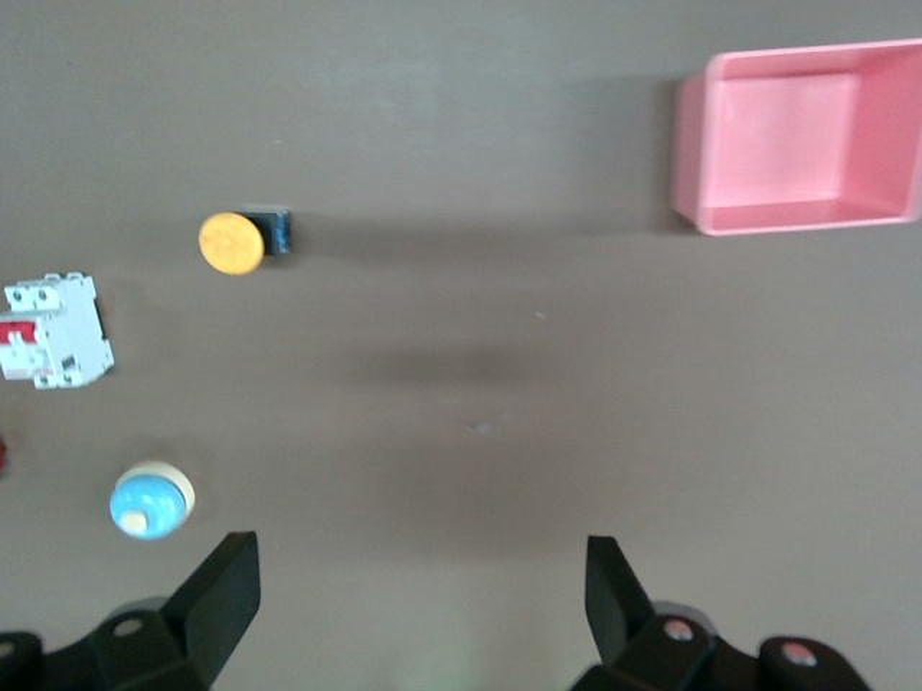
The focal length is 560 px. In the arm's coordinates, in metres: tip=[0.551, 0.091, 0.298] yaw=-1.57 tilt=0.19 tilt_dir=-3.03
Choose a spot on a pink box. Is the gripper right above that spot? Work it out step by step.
Pink box: pixel (798, 137)
Where the gripper would land: (439, 309)
Error right in the image ≈ 0.274 m
Error up in the image ≈ 0.131 m
Image right, in the arm's axes = (cos(yaw), sin(yaw)) = (cos(-1.57), sin(-1.57)) = (0.001, -1.000)
Image up, in the arm's axes = (-sin(yaw), cos(yaw)) = (1.000, 0.001)
Move = error right · image right + error up · image up = 0.274 · (0.001, -1.000) + 0.131 · (1.000, 0.001) = (0.131, -0.274) m
Goal = tip + move = (0.551, 0.091) + (0.131, -0.274) = (0.682, -0.183) m
Length of the move = √(0.131² + (-0.274)²) = 0.304 m
Lined up (within 0.02 m)? 0.304 ≥ 0.02, so no
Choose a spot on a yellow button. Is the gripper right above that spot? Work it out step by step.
Yellow button: pixel (232, 245)
Where the gripper would land: (439, 309)
Error right in the image ≈ -0.129 m
Error up in the image ≈ 0.064 m
Image right, in the arm's axes = (cos(yaw), sin(yaw)) = (cos(-1.57), sin(-1.57)) = (0.001, -1.000)
Image up, in the arm's axes = (-sin(yaw), cos(yaw)) = (1.000, 0.001)
Move = error right · image right + error up · image up = -0.129 · (0.001, -1.000) + 0.064 · (1.000, 0.001) = (0.064, 0.129) m
Goal = tip + move = (0.551, 0.091) + (0.064, 0.129) = (0.615, 0.220) m
Length of the move = √(0.064² + 0.129²) = 0.144 m
Lined up (within 0.02 m)? 0.144 ≥ 0.02, so no
